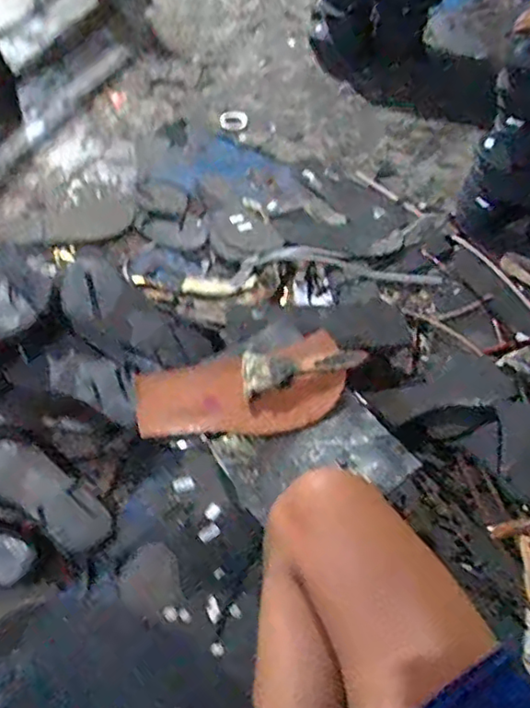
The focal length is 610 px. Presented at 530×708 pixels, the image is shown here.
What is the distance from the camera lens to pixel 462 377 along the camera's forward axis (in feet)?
2.716

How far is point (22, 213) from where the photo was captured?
1.069 m

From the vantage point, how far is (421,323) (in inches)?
36.13

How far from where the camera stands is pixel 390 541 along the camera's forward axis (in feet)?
1.693

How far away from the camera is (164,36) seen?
1.512m

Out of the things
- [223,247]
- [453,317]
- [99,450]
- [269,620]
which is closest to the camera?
[269,620]

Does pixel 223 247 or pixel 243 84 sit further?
pixel 243 84

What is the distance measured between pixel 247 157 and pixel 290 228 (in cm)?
20.7

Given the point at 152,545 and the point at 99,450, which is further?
the point at 99,450

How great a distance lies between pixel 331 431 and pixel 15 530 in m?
0.382

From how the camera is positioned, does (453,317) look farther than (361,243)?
No

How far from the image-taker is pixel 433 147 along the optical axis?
123.8cm

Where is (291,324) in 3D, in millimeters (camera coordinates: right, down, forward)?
(34, -37, 800)

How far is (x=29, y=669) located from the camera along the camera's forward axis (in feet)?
2.012

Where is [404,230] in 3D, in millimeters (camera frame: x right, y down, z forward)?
(244, -213, 1077)

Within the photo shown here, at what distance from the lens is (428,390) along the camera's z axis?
0.815m

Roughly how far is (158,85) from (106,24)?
24.3 centimetres

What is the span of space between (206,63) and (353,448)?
1.111 metres

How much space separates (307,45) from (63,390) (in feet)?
3.494

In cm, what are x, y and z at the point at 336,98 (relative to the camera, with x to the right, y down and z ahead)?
(15.2, -54.4, 133.1)

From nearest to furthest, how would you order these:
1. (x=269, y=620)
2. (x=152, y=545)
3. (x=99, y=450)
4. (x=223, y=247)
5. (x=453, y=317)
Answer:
(x=269, y=620) < (x=152, y=545) < (x=99, y=450) < (x=453, y=317) < (x=223, y=247)

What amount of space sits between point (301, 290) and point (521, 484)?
0.438 m

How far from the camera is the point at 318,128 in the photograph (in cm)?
126.2
